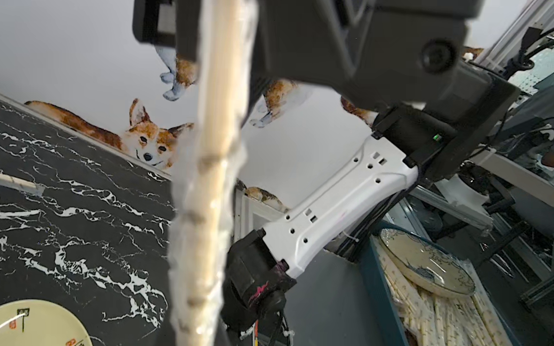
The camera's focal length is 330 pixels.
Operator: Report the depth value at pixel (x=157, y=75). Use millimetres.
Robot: Seen from the camera, pixel (x=157, y=75) lies at a depth of 616 millimetres.
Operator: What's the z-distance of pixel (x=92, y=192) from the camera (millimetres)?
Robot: The camera is separated from pixel (x=92, y=192) by 520 millimetres.
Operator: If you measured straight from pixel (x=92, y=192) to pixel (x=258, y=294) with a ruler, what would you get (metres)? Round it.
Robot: Measured in 3D, the distance from pixel (x=92, y=192) to pixel (x=258, y=294) is 0.32 metres.
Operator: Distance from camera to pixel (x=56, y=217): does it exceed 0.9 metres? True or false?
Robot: False.
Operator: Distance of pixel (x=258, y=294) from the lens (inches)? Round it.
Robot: The z-distance from the camera to pixel (x=258, y=294) is 17 inches.
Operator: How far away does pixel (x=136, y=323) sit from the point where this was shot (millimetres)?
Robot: Measured from the camera, pixel (x=136, y=323) is 423 millimetres away.
